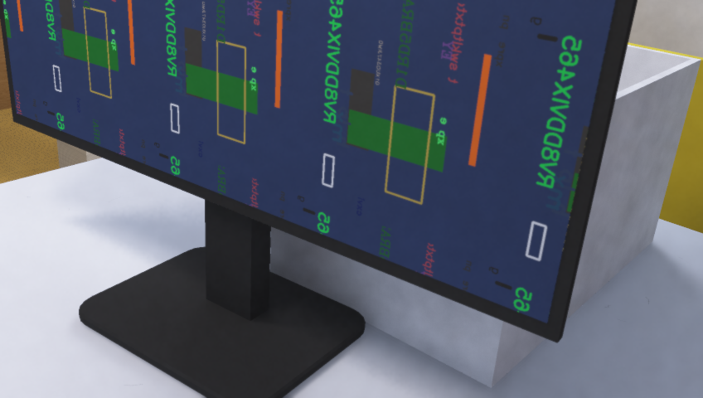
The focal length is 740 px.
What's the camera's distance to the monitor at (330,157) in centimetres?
53.3 centimetres
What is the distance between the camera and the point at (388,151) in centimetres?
50.1 centimetres
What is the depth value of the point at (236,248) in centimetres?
63.9 centimetres
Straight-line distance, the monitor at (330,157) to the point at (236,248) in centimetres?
15.3 centimetres
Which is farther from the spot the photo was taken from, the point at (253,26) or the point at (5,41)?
the point at (5,41)
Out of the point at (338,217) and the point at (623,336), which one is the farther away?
the point at (623,336)
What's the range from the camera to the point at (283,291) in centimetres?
70.7 centimetres
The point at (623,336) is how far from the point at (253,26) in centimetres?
44.4 centimetres
